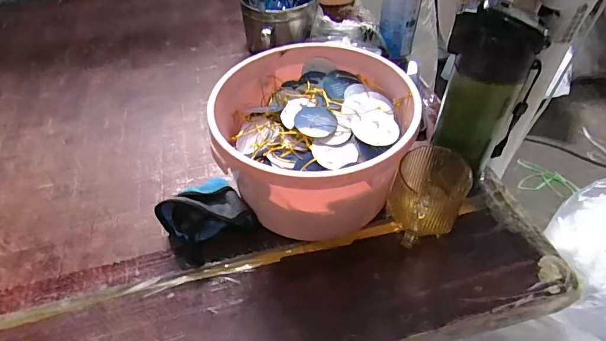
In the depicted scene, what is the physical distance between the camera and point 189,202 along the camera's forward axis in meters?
0.44

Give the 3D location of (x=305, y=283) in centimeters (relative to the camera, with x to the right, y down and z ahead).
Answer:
(0.2, 12.3, 42.8)

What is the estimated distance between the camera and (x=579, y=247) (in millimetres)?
799

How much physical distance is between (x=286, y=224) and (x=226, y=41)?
463mm

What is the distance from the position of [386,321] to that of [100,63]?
0.67m

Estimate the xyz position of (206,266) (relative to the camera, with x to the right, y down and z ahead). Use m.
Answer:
(-0.109, 0.108, 0.445)

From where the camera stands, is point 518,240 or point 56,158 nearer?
point 518,240

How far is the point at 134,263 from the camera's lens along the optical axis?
0.45 meters

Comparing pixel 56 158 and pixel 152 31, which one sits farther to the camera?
pixel 152 31

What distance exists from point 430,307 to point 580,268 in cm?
54.9

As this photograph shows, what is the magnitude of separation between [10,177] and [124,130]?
0.527 feet

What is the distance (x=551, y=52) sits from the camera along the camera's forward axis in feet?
2.13

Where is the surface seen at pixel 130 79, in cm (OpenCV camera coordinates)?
(-30.4, -16.1, 69.5)

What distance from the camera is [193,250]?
44.8 centimetres

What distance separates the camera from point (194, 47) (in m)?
0.76

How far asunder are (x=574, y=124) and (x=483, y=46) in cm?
159.8

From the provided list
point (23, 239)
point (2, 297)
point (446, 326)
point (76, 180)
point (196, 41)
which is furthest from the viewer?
point (196, 41)

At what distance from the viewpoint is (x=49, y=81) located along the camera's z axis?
27.36 inches

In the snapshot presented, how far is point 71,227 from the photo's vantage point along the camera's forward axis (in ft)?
1.59

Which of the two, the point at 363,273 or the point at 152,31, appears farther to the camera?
the point at 152,31

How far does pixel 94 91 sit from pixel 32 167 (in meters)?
0.17

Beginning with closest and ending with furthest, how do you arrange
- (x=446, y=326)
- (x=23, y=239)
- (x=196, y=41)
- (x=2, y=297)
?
(x=446, y=326), (x=2, y=297), (x=23, y=239), (x=196, y=41)

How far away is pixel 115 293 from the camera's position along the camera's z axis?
0.43m
